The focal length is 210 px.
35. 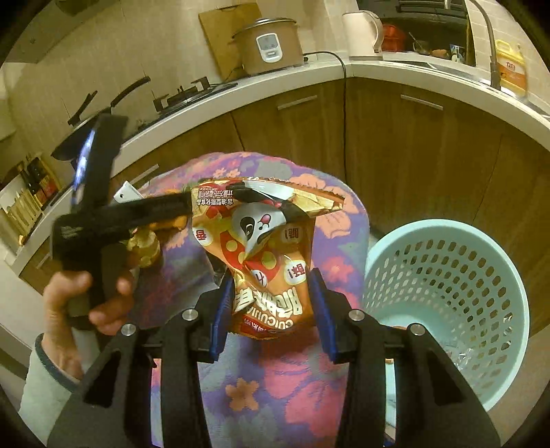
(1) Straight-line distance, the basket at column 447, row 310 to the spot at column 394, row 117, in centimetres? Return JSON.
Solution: {"value_cm": 56.4}
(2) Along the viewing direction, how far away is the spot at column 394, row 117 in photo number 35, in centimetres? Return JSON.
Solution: {"value_cm": 52.9}
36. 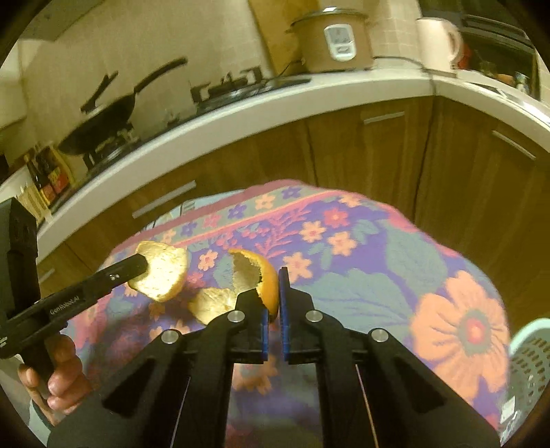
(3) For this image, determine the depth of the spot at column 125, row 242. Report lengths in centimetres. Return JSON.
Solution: {"value_cm": 31.8}
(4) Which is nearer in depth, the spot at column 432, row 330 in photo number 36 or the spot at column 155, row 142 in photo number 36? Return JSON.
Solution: {"value": "spot at column 432, row 330 in photo number 36"}
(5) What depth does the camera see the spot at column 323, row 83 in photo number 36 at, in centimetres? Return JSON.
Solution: {"value_cm": 33.4}
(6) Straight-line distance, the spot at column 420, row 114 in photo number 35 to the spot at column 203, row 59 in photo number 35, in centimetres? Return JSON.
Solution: {"value_cm": 96.7}
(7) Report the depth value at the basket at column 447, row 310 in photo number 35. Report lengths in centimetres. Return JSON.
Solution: {"value_cm": 27.1}
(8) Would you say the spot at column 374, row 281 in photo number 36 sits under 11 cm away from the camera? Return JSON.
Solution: {"value": false}
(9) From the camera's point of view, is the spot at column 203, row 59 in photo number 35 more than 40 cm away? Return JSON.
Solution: {"value": true}
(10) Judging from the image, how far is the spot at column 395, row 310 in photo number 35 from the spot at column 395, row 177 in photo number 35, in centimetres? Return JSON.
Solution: {"value_cm": 51.2}
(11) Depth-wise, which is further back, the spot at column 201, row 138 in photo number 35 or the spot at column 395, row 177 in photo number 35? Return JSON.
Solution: {"value": "spot at column 395, row 177 in photo number 35"}
